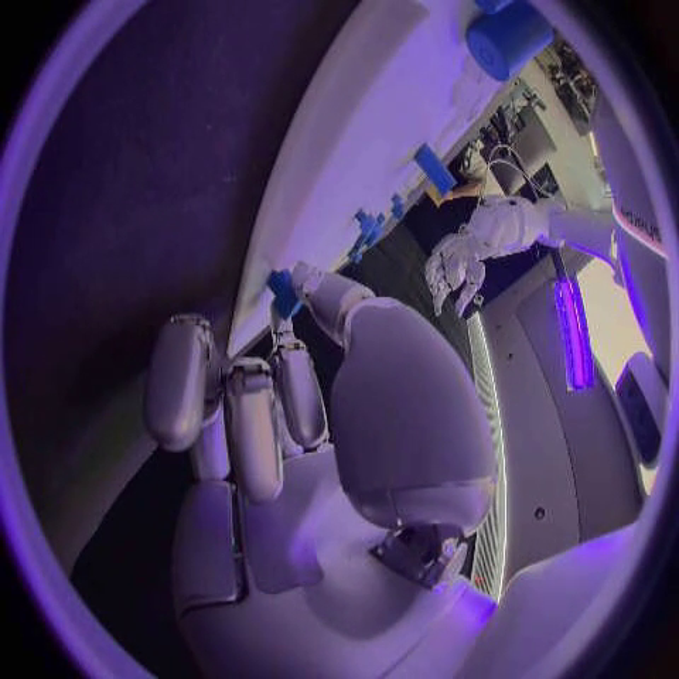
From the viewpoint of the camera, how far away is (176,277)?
6.0 cm

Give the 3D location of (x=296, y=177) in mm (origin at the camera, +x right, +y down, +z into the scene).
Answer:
(-15, -50, 63)

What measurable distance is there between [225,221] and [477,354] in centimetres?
285.2

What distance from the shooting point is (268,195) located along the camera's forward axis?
71mm

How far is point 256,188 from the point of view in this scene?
6.6 cm

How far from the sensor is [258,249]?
3.45 inches

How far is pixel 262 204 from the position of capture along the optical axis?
0.244ft

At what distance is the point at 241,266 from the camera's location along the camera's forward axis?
99 mm

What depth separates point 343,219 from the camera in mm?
123

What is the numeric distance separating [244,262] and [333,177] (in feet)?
0.20

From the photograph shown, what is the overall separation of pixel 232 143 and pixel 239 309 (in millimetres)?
89

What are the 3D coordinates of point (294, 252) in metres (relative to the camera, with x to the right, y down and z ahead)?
(-0.021, -0.037, 0.097)

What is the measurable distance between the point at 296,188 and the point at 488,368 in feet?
8.41

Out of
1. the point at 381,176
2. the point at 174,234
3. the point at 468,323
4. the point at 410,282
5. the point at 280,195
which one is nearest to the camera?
the point at 174,234

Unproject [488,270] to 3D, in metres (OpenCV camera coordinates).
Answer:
(2.356, -0.836, 2.284)

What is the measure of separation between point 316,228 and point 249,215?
35 mm

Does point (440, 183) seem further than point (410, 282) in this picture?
No

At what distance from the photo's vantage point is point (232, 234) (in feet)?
0.24

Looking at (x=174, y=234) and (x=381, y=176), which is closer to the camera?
(x=174, y=234)

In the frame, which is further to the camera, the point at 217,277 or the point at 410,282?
the point at 410,282

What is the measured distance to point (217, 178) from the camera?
0.156 feet

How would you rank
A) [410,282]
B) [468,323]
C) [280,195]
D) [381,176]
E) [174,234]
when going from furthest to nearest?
1. [468,323]
2. [410,282]
3. [381,176]
4. [280,195]
5. [174,234]

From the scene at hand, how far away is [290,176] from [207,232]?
0.122ft
